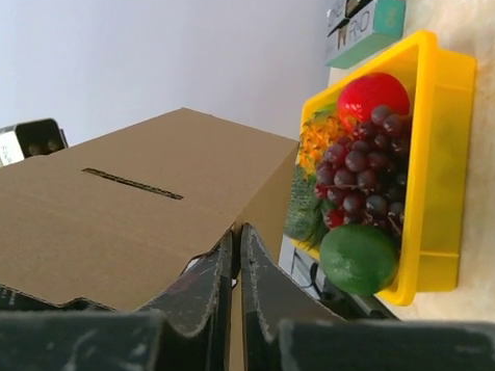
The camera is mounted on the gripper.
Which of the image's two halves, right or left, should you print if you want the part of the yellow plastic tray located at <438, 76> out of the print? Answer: left
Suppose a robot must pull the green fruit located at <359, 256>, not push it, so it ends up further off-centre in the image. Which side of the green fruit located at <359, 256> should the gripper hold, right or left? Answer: right
